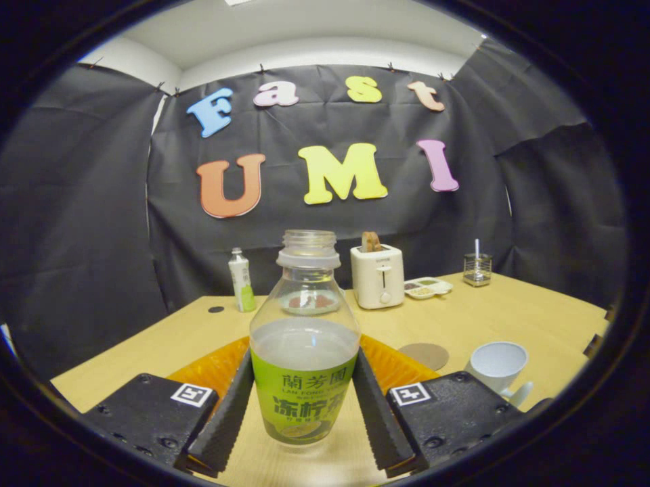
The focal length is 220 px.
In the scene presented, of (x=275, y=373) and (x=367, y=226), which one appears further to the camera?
(x=367, y=226)

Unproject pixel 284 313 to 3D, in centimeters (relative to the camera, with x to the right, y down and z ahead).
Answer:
(-2.0, 3.9, 10.1)

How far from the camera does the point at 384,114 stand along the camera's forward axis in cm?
86.3

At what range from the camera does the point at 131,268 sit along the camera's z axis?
23.92 inches

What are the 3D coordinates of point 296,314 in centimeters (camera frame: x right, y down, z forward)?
(-1.3, 4.0, 10.0)

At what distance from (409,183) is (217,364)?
36.83 inches

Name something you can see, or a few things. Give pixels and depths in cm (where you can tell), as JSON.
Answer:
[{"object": "snack tray", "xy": [427, 287], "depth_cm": 62.1}, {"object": "glass holder", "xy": [477, 269]}, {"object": "wooden table", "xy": [172, 345], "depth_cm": 33.1}, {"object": "round brown coaster", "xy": [424, 356], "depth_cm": 28.0}, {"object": "orange ribbed mat", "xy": [209, 368], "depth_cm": 8.2}, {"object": "empty white cup", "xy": [497, 364]}]

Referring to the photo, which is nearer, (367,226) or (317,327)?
(317,327)

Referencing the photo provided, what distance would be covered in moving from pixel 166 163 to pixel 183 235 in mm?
420

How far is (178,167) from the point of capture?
769 mm

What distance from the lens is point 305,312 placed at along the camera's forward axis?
0.330ft

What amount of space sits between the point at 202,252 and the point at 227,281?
0.170 meters

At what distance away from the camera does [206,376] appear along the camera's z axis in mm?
74

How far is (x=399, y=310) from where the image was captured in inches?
20.22

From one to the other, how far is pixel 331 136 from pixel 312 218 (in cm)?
43.5

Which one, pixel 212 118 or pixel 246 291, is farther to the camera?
pixel 212 118

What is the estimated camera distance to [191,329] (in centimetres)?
43.6

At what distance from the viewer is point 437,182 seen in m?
0.848
